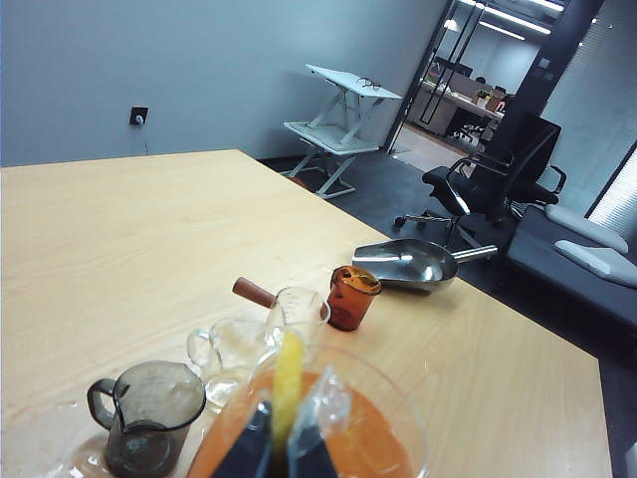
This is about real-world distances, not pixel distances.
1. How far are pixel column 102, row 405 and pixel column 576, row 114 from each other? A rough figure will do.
About 4.4 metres
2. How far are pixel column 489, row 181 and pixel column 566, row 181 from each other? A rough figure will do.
About 1.4 metres
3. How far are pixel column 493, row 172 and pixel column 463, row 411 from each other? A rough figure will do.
About 2.9 metres
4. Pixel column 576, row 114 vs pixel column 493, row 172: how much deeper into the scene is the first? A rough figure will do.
About 0.8 metres
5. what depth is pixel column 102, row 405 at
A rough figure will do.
About 0.3 metres
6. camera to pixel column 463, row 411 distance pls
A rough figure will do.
About 0.5 metres
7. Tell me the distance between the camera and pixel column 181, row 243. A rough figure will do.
About 0.6 metres
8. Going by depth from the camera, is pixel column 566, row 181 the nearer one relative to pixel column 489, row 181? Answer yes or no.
No
